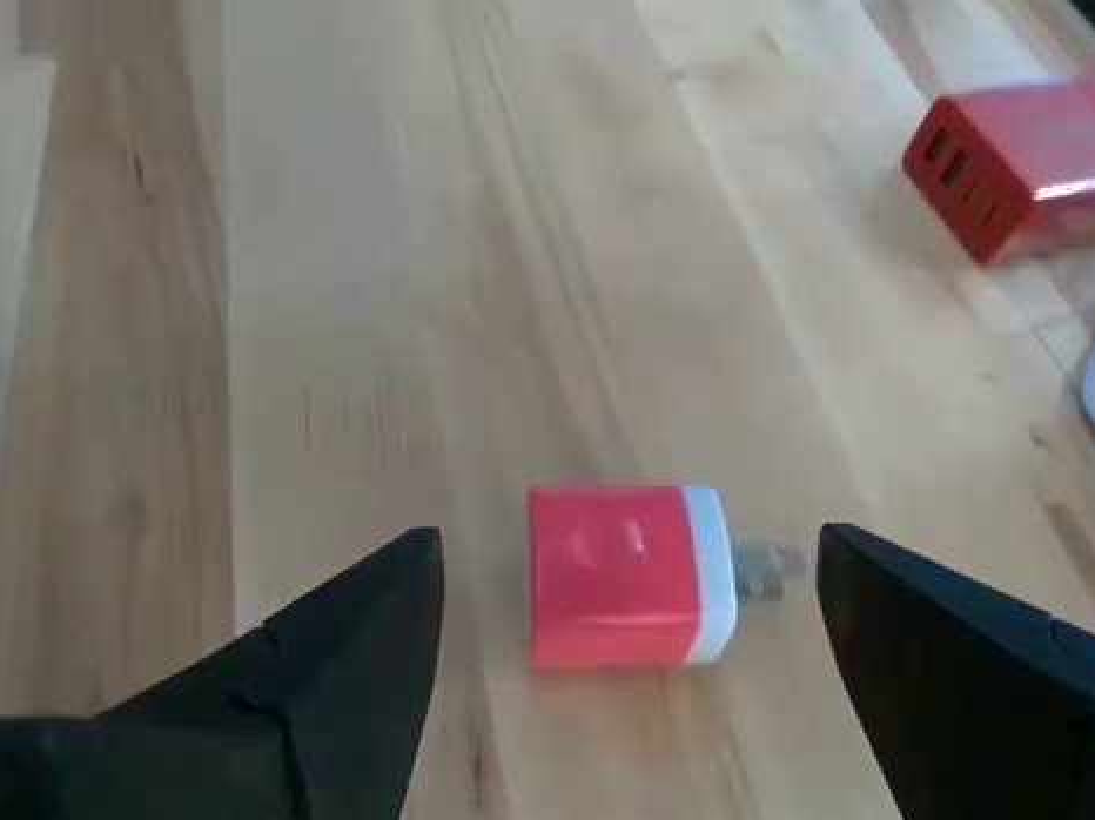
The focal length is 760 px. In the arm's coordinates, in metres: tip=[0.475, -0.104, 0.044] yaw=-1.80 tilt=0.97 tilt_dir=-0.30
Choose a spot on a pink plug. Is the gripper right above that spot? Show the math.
Pink plug: at (626, 576)
Going straight down, the gripper lands at: (632, 591)
Offset right in the picture ≈ -0.001 m
Offset up in the picture ≈ 0.003 m
Picture right, in the arm's axes = (cos(yaw), sin(yaw)) = (cos(-1.80), sin(-1.80)) = (-0.227, -0.974)
Picture up, in the arm's axes = (-sin(yaw), cos(yaw)) = (0.974, -0.227)
Move = offset right · picture right + offset up · picture up = -0.001 · (-0.227, -0.974) + 0.003 · (0.974, -0.227) = (0.003, 0.000) m
Target = tip + move = (0.475, -0.104) + (0.003, 0.000) = (0.478, -0.104) m
Distance to move = √(0.003² + 0.000²) = 0.003 m
Lined up (within 0.02 m)? 0.003 < 0.02, so yes
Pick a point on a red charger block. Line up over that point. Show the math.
Red charger block: at (1037, 165)
Going straight down, the gripper lands at: (632, 591)
Offset right in the picture ≈ 0.114 m
Offset up in the picture ≈ 0.123 m
Picture right, in the arm's axes = (cos(yaw), sin(yaw)) = (cos(-1.80), sin(-1.80)) = (-0.227, -0.974)
Picture up, in the arm's axes = (-sin(yaw), cos(yaw)) = (0.974, -0.227)
Move = offset right · picture right + offset up · picture up = 0.114 · (-0.227, -0.974) + 0.123 · (0.974, -0.227) = (0.094, -0.139) m
Target = tip + move = (0.475, -0.104) + (0.094, -0.139) = (0.569, -0.243) m
Distance to move = √(0.094² + (-0.139)²) = 0.168 m
Lined up already (within 0.02 m)? 0.168 ≥ 0.02, so no
